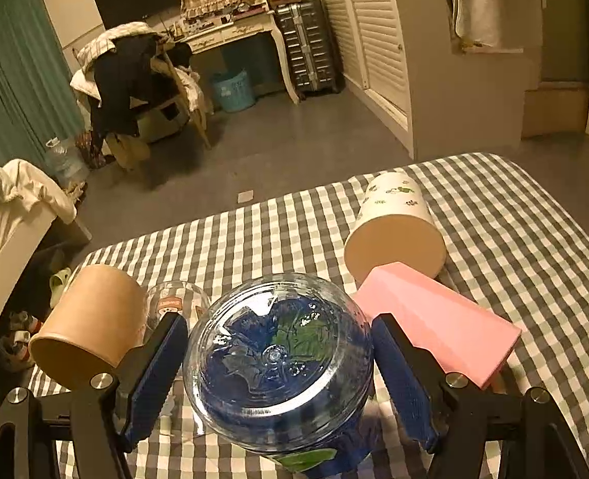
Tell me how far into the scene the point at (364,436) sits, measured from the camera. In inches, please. ~5.0 in.
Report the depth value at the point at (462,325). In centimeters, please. ~14.0 cm.
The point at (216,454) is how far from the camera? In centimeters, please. ~16.7 cm.
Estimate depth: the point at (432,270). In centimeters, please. ~20.7 cm.
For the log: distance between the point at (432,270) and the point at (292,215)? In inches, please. ~6.5 in.
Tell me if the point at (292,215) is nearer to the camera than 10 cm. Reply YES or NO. NO.
